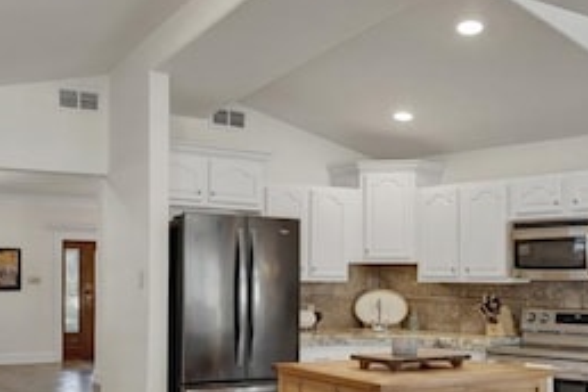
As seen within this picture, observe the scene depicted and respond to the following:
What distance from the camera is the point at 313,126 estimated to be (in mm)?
6360

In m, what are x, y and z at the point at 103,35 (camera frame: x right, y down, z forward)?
(-1.11, -0.92, 4.41)

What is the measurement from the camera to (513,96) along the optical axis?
5.30m

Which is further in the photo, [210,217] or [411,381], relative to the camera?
[210,217]

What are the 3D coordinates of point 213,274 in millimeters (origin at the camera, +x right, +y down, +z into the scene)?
(-514, 495, 4701)

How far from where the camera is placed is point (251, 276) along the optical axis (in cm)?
485

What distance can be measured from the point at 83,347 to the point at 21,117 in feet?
22.4

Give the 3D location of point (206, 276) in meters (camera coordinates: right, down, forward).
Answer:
(-0.55, 0.51, 4.67)

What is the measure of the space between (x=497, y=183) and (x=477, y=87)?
761 millimetres

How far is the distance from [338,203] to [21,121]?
2.49m

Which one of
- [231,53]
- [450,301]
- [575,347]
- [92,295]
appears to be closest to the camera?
[231,53]

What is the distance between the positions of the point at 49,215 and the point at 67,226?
311mm

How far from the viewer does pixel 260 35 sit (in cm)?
409

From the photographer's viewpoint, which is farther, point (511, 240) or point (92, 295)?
point (92, 295)

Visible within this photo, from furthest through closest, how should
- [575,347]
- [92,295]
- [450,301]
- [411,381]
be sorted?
[92,295] → [450,301] → [575,347] → [411,381]

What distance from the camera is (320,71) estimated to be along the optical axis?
539cm

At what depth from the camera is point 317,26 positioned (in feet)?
13.1

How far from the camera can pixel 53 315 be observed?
1068 centimetres

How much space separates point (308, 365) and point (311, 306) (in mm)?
2793

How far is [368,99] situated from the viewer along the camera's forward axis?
570 cm

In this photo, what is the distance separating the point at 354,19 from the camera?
154 inches

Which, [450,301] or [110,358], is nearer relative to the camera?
[110,358]

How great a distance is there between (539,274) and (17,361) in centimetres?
772
